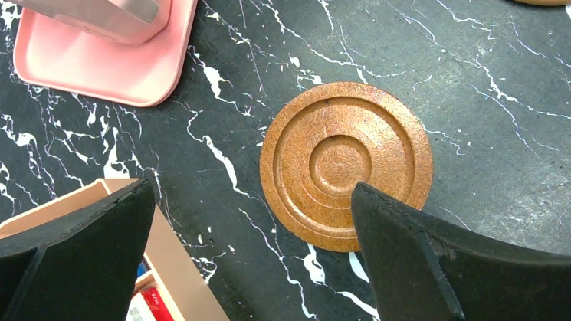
(1) How far are the gripper fingertips from the pink tray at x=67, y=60?
Solution: 285 mm
